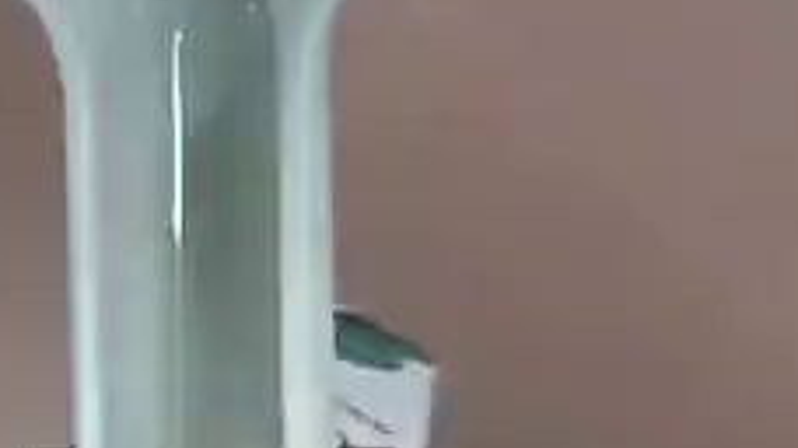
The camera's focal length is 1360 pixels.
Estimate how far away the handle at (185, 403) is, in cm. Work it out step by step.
Real span ≈ 2.7 cm
Edge pixels: (77, 407), (329, 399)
Span in pixels = sqrt((329 - 77)^2 + (407 - 399)^2) = 252 px
Depth = focal length * real span / span in pixels = 1360 * 2.7 / 252 = 14.6 cm
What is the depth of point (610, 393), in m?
0.42
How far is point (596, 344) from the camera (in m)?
0.42
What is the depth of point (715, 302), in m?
0.42
